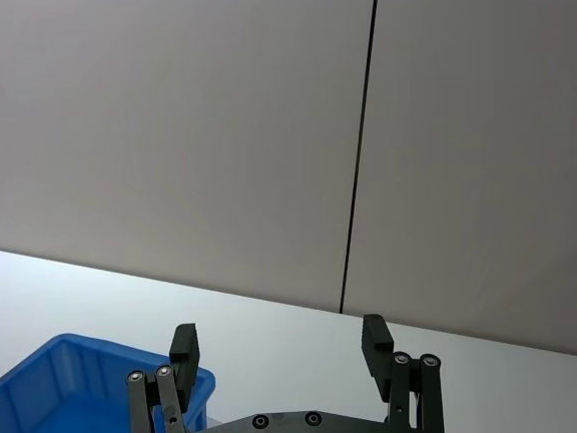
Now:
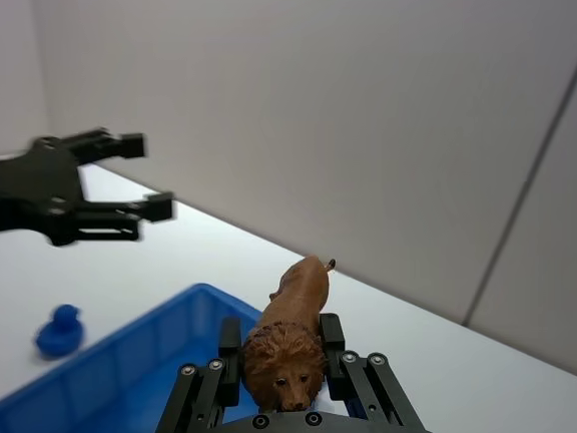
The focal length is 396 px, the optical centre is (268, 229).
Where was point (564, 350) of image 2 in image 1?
[420, 313]
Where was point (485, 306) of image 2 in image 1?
[352, 291]
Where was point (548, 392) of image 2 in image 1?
[414, 353]
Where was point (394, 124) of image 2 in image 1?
[236, 142]
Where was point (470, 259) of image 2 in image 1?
[329, 252]
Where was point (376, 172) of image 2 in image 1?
[230, 189]
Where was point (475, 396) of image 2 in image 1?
[355, 375]
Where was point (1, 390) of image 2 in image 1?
out of view
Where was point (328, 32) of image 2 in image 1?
[157, 65]
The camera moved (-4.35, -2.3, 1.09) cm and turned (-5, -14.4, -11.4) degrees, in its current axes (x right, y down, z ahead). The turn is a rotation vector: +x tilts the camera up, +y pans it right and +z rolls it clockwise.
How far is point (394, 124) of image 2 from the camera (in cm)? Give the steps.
In image 1: (236, 142)
Lens distortion: small
Corrected for the turn = (236, 142) rotated by (5, 14.4, 11.4) degrees = (358, 108)
Disparity in x = 358 - 394 = -36 px
Pixels from centre = 358 - 268 = 90 px
Depth = (focal length * move right - pixels from centre * move ahead) / disparity = (396 * (-4.35) - 90 * 1.09) / (-36) = (-1722.6 - 98.1) / (-36) = -1820.7 / (-36) = 50.6 cm
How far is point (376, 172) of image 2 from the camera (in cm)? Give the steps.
In image 1: (230, 189)
Lens distortion: small
Corrected for the turn = (230, 189) rotated by (5, 14.4, 11.4) degrees = (342, 156)
Disparity in x = 342 - 376 = -34 px
Pixels from centre = 342 - 268 = 74 px
Depth = (focal length * move right - pixels from centre * move ahead) / disparity = (396 * (-4.35) - 74 * 1.09) / (-34) = (-1722.6 - 80.66) / (-34) = -1803.26 / (-34) = 53.0 cm
